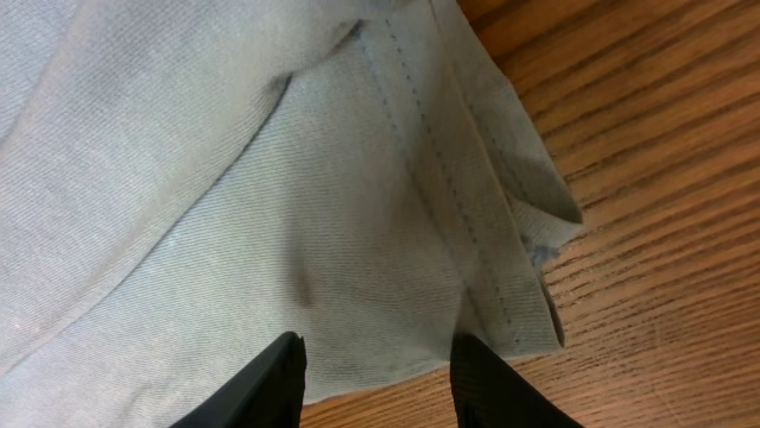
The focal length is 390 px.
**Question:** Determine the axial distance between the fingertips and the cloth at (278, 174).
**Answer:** Still 19 mm.

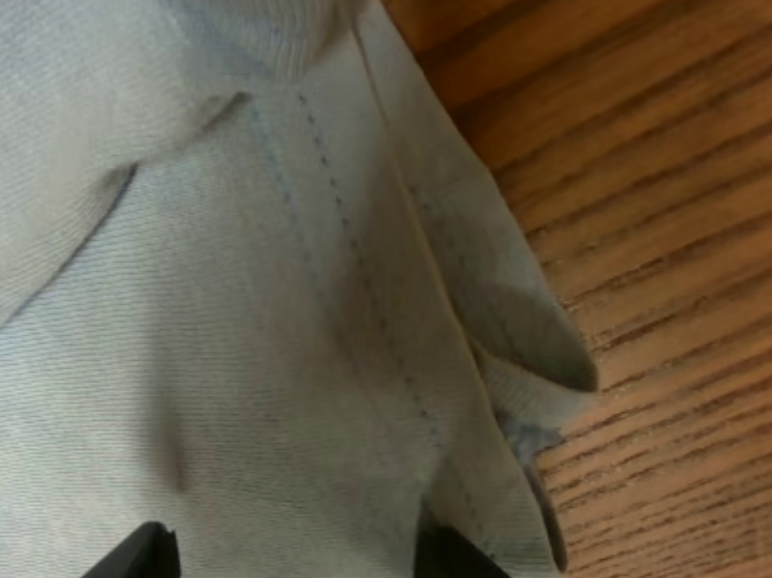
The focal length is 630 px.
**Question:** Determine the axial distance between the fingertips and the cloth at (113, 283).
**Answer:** Still 19 mm.

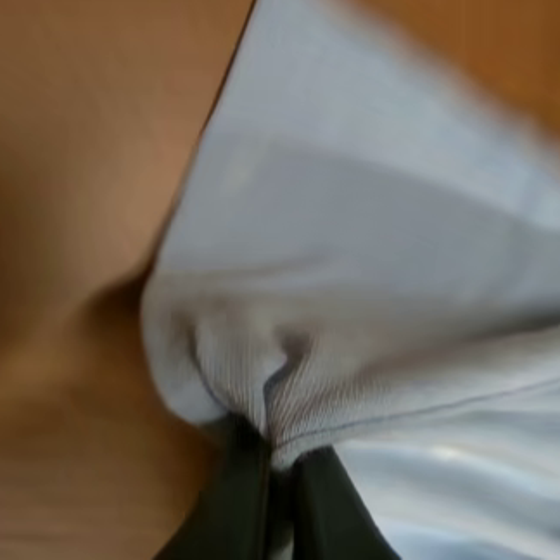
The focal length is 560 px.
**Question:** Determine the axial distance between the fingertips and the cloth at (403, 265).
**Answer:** Still 86 mm.

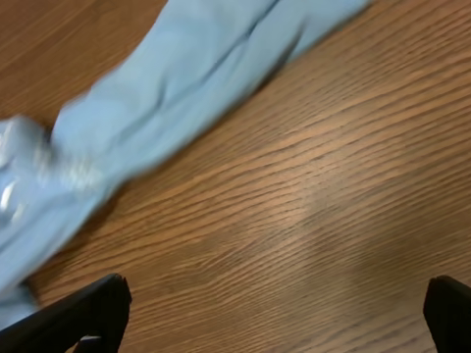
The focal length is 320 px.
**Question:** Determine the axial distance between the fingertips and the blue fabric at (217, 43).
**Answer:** Still 248 mm.

